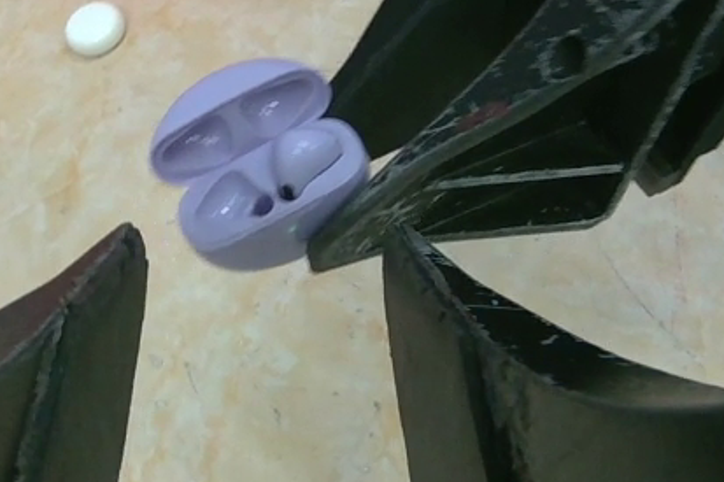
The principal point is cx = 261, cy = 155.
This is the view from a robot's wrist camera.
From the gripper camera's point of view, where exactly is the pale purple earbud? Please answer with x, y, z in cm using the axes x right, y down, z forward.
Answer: 1.0, 0.0, 16.0
